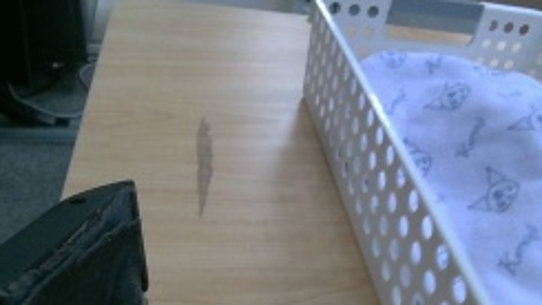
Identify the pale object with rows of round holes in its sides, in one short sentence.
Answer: It is a plastic basket.
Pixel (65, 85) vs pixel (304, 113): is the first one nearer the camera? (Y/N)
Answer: N.
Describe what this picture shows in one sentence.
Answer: A light wooden tabletop with a dark mark on it holds a perforated whitish basket containing a pale cloth printed with animal faces, while a black gripper finger shows at the lower left.
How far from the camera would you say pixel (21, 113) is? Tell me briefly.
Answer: I'd estimate 1271 millimeters.
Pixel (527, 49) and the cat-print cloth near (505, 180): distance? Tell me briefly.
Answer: About 197 millimeters apart.
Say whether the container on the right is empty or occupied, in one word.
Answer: Occupied
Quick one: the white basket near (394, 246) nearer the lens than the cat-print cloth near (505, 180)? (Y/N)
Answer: Y.
